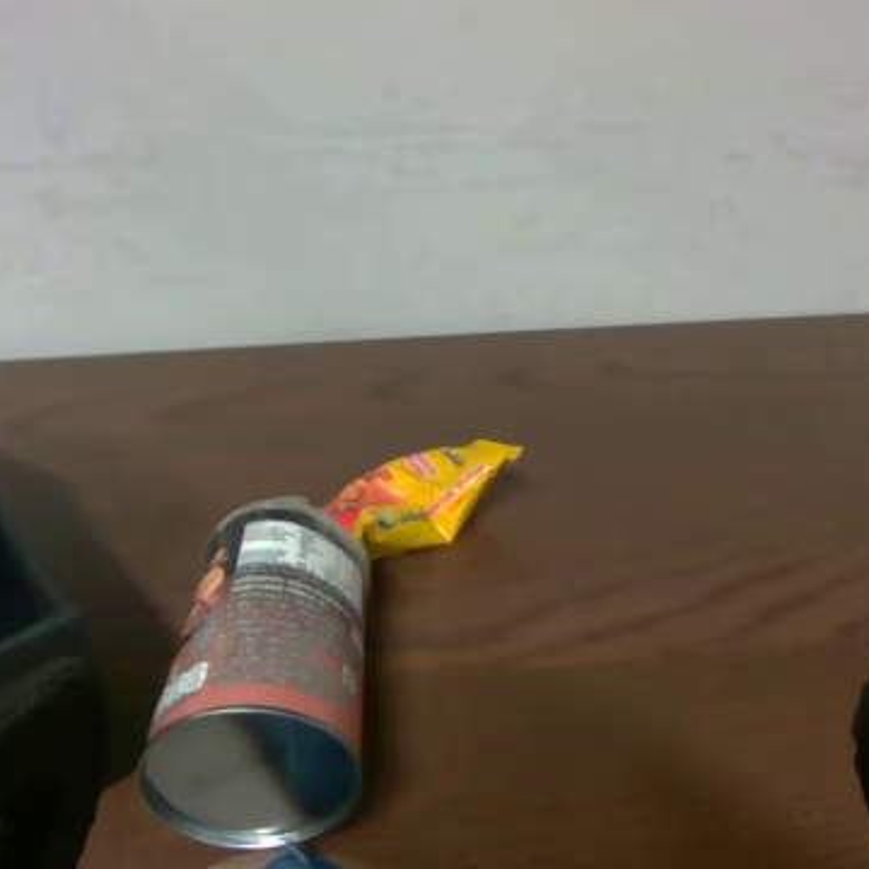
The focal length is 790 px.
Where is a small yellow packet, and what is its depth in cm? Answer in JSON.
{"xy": [406, 505], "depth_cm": 37.5}
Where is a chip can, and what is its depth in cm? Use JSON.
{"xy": [249, 763], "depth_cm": 23.2}
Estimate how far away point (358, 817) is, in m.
0.264
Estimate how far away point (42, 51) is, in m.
0.487
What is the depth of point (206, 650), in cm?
24.1
